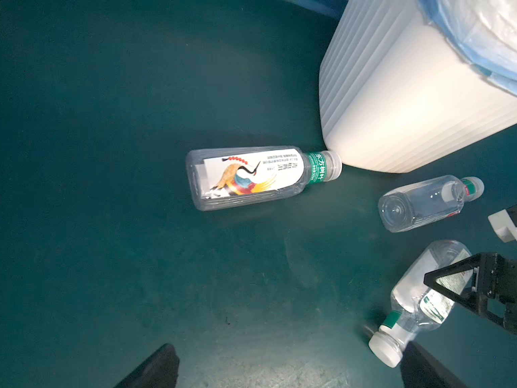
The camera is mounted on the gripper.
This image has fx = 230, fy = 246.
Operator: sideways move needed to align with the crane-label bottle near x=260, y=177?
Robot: 30 mm to the left
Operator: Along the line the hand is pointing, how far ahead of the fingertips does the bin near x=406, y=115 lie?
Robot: 201 mm
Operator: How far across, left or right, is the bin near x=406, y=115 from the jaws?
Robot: 131 mm to the right
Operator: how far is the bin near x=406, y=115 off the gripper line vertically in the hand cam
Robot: 71 mm up
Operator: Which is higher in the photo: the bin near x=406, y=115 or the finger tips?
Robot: the bin near x=406, y=115
